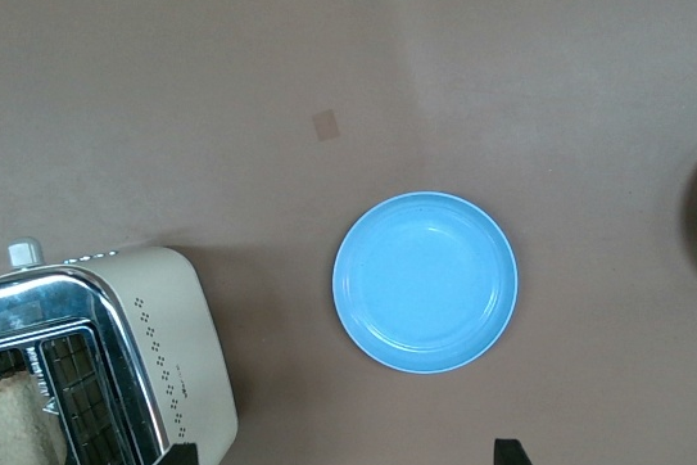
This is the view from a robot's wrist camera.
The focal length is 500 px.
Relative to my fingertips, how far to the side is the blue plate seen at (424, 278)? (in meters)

Roughly 0.057 m to the right.

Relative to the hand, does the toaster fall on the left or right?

Left for the toaster.

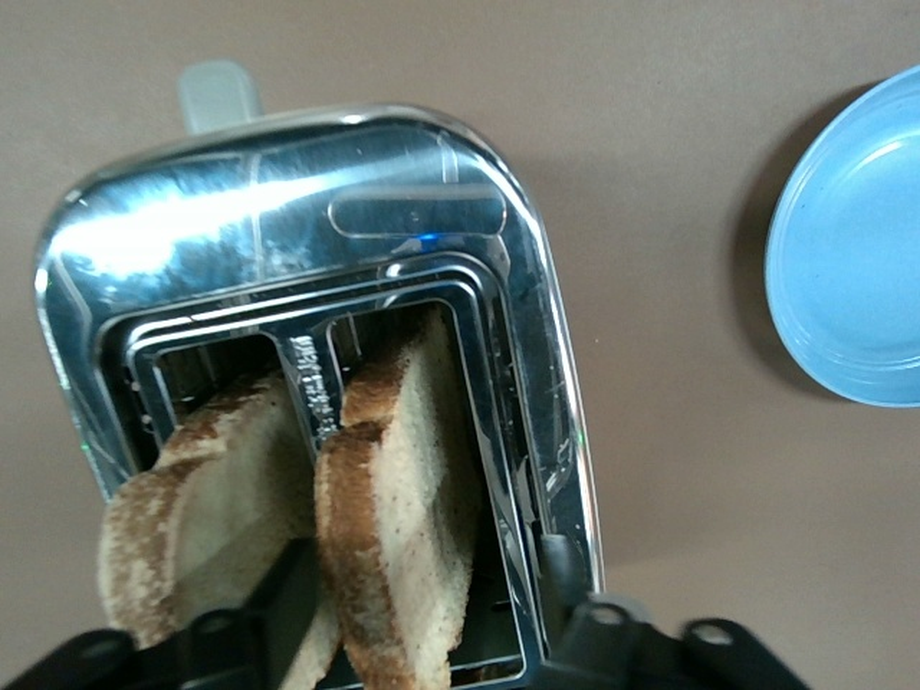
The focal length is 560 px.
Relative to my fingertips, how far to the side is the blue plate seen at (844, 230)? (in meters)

Roughly 0.234 m to the right.

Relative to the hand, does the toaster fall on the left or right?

Left for the toaster.

